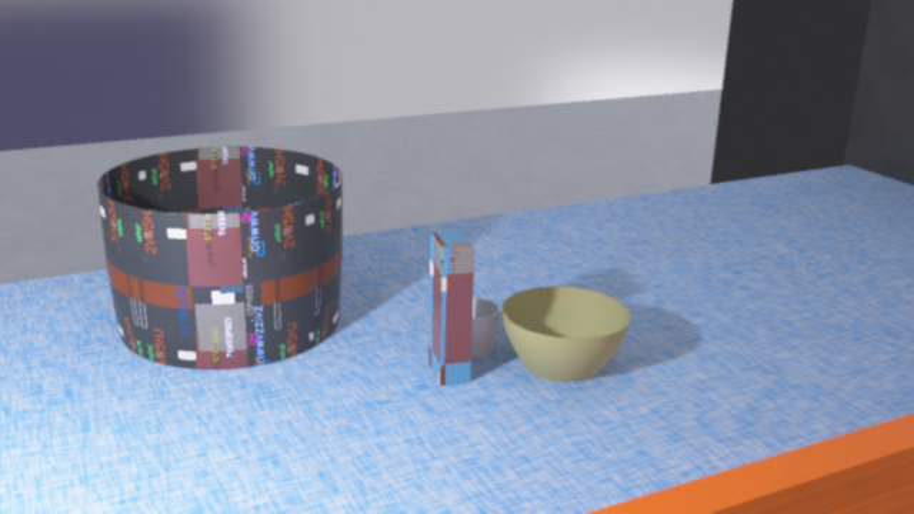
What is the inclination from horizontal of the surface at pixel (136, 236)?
roughly 90°
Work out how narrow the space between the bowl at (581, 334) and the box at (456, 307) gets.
roughly 3.5 centimetres
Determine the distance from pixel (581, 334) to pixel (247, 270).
roughly 32.7 centimetres
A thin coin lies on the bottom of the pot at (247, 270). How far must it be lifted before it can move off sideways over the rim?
roughly 14.9 centimetres
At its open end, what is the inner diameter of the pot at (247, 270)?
roughly 22.7 centimetres
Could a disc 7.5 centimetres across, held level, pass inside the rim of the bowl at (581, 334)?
yes
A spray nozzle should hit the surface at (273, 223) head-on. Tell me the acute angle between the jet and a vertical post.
roughly 90°
